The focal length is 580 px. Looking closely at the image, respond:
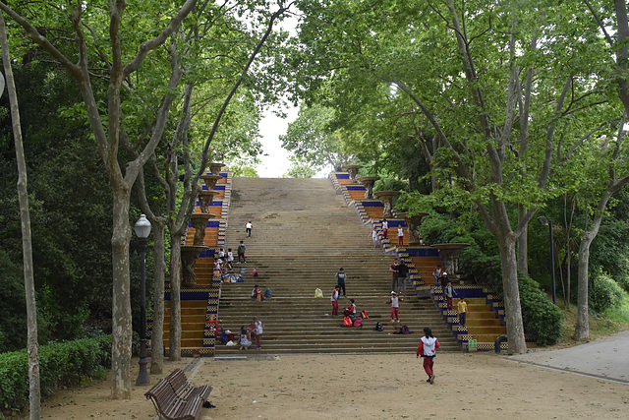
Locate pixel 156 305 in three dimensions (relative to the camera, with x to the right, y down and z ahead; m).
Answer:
(-3.89, 2.35, 14.31)

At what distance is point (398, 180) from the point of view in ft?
123

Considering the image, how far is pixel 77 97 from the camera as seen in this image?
1767cm

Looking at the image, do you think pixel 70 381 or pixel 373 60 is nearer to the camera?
pixel 70 381

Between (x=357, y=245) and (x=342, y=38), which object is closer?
(x=342, y=38)

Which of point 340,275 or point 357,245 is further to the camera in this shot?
point 357,245

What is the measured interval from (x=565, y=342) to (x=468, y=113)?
8.62m

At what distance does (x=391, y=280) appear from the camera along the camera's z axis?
24078mm

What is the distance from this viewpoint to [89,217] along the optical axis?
16.5 m

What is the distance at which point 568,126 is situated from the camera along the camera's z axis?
1686 cm

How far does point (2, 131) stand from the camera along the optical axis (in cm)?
1858

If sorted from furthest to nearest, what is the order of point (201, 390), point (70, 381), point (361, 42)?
point (361, 42) → point (70, 381) → point (201, 390)

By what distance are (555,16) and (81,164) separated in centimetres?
1346

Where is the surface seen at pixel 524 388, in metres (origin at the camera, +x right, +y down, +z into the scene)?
(4.08, 3.46, 11.30)

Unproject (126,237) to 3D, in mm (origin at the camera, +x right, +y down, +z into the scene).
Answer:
(-3372, 493, 10398)

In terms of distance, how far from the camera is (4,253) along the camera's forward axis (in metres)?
13.0

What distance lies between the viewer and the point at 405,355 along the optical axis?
17609 mm

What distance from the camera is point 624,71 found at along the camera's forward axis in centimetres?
1144

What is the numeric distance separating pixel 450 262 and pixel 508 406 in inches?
546

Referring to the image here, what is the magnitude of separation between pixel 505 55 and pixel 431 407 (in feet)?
40.2

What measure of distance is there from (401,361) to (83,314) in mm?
8774

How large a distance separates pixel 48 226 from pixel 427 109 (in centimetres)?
1167

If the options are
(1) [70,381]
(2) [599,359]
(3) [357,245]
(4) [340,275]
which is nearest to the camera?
(1) [70,381]
